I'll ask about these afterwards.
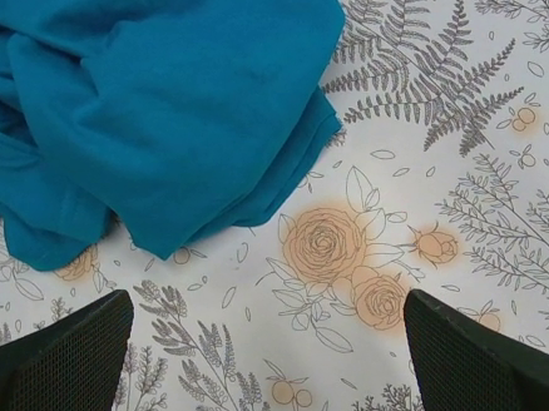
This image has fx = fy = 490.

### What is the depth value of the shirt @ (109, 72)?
20.0 centimeters

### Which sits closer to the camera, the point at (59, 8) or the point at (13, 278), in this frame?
the point at (59, 8)

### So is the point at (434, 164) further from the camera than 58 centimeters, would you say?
nope

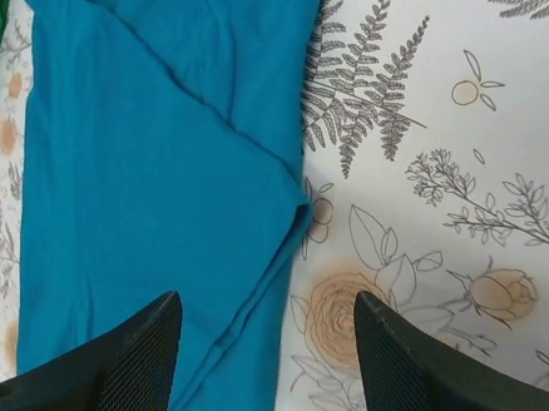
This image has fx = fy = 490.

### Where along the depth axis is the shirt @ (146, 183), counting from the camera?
25.3 centimeters

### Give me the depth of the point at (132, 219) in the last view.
25.8 centimeters

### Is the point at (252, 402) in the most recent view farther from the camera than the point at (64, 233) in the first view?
nope

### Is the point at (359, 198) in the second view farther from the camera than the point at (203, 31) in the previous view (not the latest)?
nope

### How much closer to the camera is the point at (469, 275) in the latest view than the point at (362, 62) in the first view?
12.2 centimeters

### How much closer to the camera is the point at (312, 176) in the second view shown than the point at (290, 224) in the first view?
6.4 centimeters

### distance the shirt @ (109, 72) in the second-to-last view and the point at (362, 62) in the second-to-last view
14.2 centimeters

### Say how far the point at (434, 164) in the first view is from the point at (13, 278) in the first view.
24.2 centimeters

